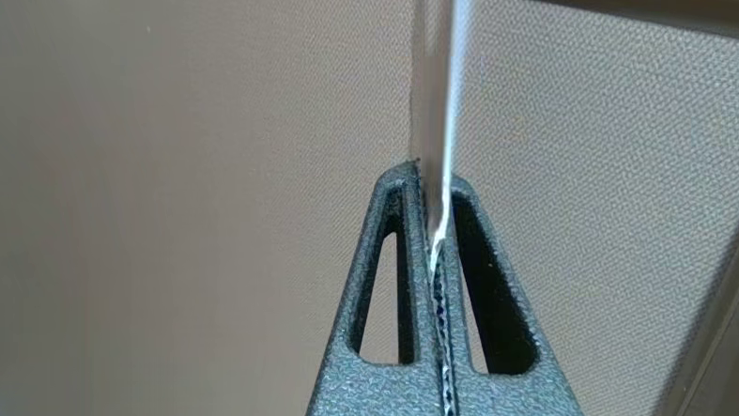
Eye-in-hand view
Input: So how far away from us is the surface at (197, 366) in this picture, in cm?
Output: 41.6 cm, roughly.
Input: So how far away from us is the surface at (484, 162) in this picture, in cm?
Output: I'd estimate 20.4 cm.
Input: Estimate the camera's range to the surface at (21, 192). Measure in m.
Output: I'd estimate 0.495 m.
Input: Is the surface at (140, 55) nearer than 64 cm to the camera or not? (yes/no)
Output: yes
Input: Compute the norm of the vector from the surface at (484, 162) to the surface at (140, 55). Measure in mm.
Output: Just about 194 mm.
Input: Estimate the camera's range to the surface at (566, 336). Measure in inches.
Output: That's 8.3 in.
